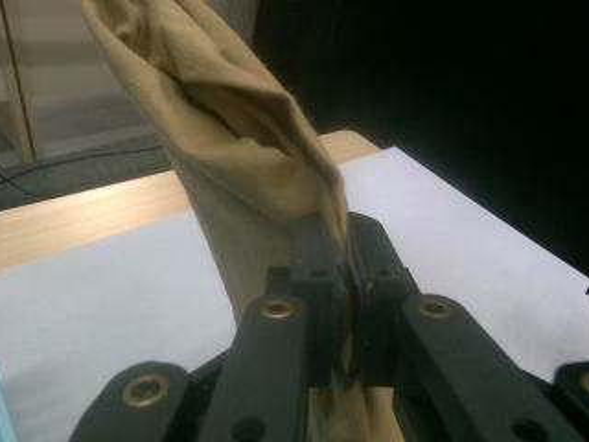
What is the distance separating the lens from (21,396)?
0.909 feet

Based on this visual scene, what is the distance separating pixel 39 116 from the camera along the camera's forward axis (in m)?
1.36

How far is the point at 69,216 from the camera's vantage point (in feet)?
1.43

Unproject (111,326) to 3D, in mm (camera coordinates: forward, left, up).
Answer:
(332, 153, -88)

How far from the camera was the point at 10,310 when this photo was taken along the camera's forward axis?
32.0cm

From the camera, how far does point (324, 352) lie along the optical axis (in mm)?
78

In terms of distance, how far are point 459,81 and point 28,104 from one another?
1339 millimetres

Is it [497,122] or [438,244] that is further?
[497,122]

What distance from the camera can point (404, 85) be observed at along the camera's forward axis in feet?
3.95

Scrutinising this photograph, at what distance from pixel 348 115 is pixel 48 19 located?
0.99 m

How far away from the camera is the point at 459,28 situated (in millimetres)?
1043

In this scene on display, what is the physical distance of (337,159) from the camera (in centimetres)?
67.4

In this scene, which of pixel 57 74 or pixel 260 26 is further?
pixel 260 26

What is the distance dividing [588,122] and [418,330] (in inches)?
41.36

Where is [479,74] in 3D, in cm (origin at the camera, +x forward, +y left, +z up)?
(102.4, -47.8, 37.7)

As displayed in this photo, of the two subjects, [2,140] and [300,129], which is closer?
[300,129]

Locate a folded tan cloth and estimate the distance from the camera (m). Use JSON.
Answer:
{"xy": [245, 157], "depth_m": 0.098}

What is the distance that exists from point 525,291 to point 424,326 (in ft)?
1.72
